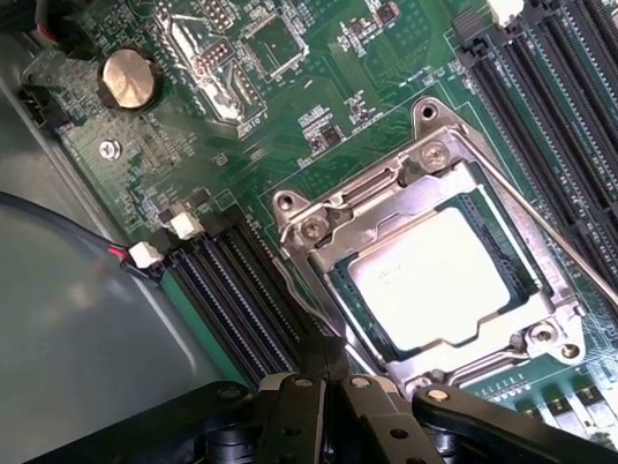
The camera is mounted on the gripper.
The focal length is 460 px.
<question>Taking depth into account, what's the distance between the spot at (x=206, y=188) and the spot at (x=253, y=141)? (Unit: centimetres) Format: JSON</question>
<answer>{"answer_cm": 2.5}</answer>
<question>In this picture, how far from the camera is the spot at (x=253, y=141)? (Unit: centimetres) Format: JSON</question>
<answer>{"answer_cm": 16.0}</answer>
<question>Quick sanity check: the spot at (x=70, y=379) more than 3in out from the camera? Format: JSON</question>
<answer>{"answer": true}</answer>
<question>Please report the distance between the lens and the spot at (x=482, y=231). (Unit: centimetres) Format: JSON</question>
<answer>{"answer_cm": 14.9}</answer>
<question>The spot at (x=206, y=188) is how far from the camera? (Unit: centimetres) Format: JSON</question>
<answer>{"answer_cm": 16.7}</answer>
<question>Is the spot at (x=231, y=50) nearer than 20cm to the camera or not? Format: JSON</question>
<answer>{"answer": true}</answer>
